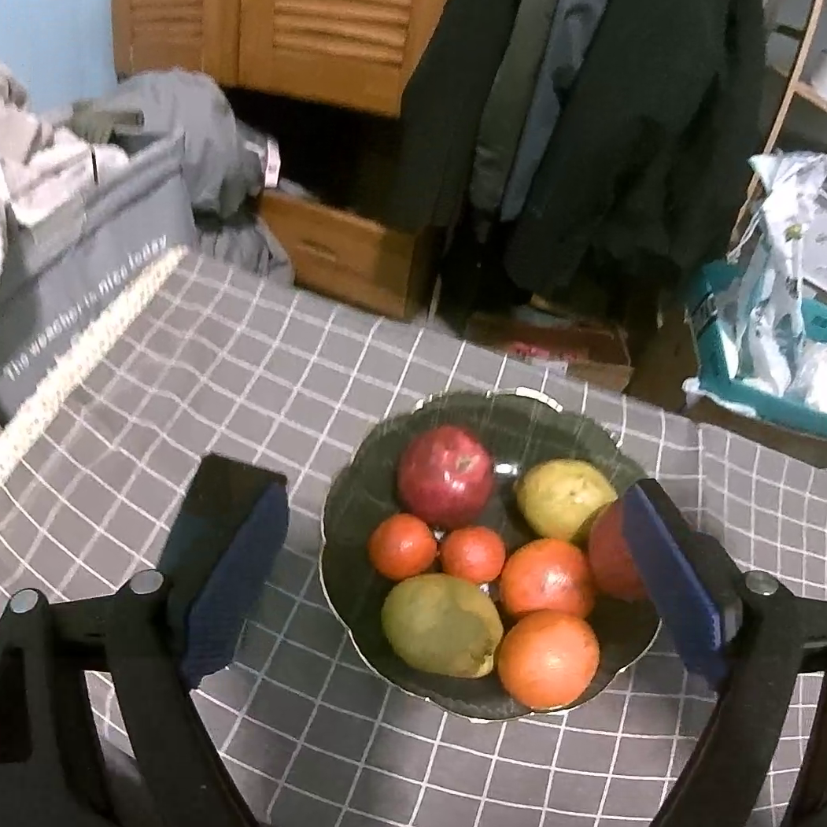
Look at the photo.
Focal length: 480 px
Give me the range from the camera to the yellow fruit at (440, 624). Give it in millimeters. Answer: 244mm
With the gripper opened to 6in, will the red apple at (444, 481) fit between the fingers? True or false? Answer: true
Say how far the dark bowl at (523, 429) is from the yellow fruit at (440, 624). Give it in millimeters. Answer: 193mm
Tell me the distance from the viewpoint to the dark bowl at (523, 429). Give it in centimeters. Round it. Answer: 40cm
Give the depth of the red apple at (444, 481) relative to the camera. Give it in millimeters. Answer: 315mm
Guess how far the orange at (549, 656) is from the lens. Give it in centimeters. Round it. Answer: 22cm
